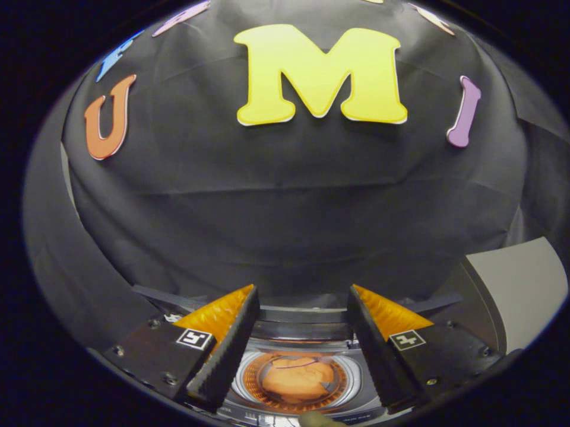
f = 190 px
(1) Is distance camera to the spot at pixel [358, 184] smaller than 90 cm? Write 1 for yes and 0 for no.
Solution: 1
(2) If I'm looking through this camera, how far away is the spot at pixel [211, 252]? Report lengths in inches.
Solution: About 23.0 in.
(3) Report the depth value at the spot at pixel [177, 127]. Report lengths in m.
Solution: About 0.357 m.
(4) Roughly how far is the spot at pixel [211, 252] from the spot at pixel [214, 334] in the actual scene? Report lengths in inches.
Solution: About 21.6 in.
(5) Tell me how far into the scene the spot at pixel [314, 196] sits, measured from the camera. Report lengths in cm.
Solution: About 45.4 cm.
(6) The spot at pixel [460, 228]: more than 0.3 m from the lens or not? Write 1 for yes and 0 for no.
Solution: 1
